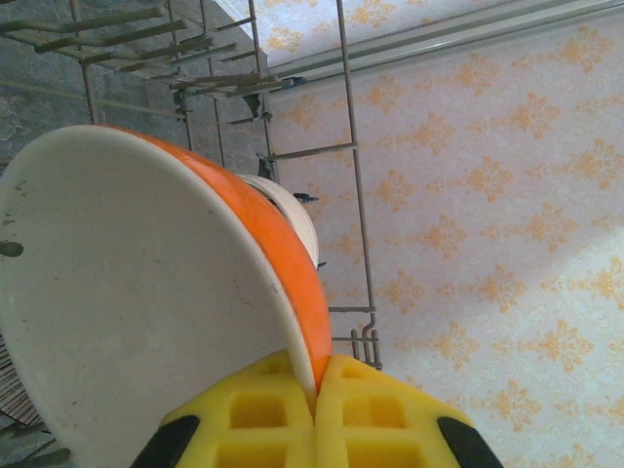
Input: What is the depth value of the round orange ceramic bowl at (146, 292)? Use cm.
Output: 12.8 cm
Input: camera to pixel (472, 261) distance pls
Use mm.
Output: 494 mm
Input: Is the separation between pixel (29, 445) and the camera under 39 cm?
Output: yes
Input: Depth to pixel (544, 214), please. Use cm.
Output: 46.7 cm
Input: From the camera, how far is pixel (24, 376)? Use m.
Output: 0.116 m
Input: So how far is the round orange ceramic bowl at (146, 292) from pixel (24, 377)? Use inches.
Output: 1.7 in
